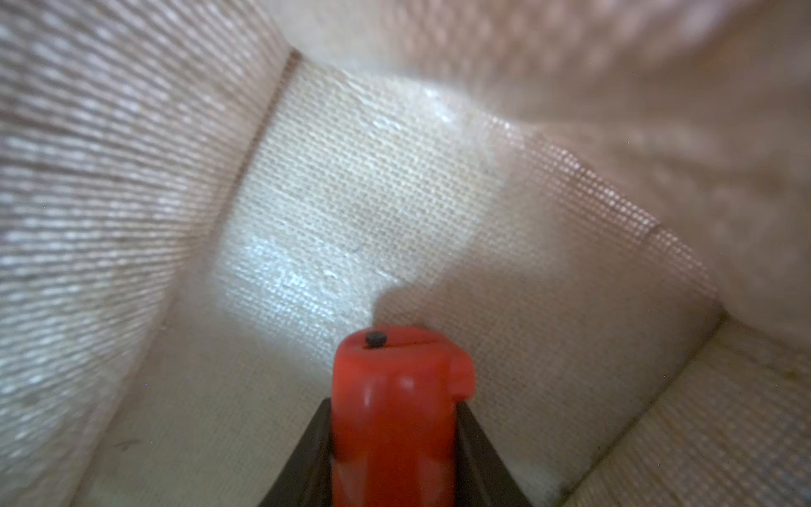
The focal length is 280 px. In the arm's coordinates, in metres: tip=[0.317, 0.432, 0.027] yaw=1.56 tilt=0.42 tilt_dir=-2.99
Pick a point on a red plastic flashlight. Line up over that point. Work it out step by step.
Red plastic flashlight: at (395, 438)
Where the gripper would land: (395, 415)
Error right in the picture ≈ 0.002 m
Error up in the picture ≈ 0.010 m (as if seen from straight overhead; perspective puts the point's pixel below the landing spot)
Picture right, in the arm's axes = (cos(yaw), sin(yaw)) = (cos(1.56), sin(1.56)) = (0.011, 1.000)
Picture up, in the arm's axes = (-sin(yaw), cos(yaw)) = (-1.000, 0.011)
Move = error right * picture right + error up * picture up = 0.002 * (0.011, 1.000) + 0.010 * (-1.000, 0.011) = (-0.010, 0.002) m
Goal = tip + move = (0.317, 0.432) + (-0.010, 0.002) = (0.307, 0.434) m
Distance to move = sqrt((-0.010)^2 + 0.002^2) = 0.010 m
Lined up already (within 0.02 m)? 0.010 < 0.02, so yes
